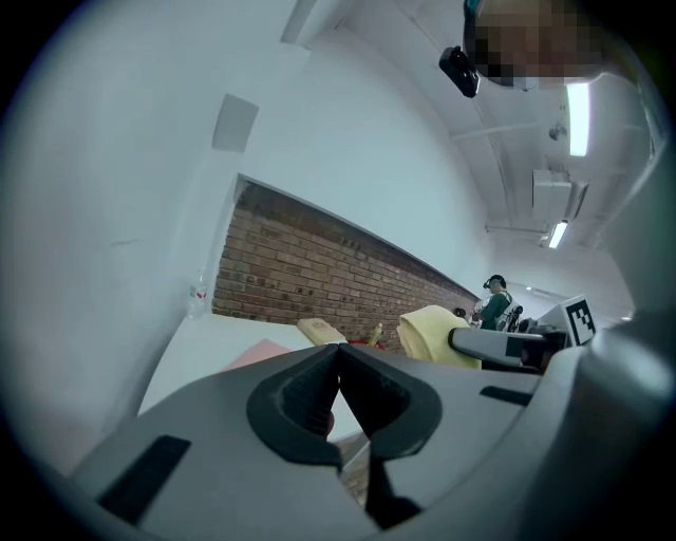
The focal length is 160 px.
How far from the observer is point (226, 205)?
2.060 feet

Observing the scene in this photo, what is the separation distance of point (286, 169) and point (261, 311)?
0.816m

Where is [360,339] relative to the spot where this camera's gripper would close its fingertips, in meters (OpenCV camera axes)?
(0.230, 0.608, 1.313)

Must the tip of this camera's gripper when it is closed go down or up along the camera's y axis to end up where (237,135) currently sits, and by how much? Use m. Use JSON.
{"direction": "up", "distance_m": 0.602}

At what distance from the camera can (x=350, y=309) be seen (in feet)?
4.204

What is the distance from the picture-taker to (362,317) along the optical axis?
1375mm

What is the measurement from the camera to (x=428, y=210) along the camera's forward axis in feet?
4.570

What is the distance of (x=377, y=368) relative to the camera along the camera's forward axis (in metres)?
0.071

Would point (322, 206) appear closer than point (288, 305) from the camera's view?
Yes

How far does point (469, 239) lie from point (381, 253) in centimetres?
207.9

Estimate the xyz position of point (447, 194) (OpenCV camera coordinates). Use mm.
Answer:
(1332, -888, 1581)

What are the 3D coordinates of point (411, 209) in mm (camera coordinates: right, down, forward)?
(651, -512, 1250)

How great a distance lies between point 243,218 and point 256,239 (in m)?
0.136

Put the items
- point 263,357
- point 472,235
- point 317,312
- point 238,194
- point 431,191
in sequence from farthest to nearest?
point 472,235 → point 431,191 → point 317,312 → point 238,194 → point 263,357

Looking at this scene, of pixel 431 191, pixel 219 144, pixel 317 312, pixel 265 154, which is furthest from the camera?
pixel 431 191

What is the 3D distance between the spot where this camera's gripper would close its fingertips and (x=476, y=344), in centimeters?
13.3

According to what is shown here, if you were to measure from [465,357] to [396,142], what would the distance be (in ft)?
4.876

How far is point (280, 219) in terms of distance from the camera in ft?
2.912

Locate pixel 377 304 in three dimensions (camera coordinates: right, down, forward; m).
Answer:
(0.392, 0.330, 1.440)

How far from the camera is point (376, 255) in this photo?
4.319 feet

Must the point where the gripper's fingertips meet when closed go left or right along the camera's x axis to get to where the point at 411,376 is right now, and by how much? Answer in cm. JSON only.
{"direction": "right", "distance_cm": 2.6}

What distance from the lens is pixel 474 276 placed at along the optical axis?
2.736m

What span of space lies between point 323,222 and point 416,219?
863 millimetres

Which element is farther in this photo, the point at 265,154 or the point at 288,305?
the point at 288,305

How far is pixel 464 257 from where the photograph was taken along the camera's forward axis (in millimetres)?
2164

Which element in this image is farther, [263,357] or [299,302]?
[299,302]

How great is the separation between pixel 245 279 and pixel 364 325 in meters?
1.072
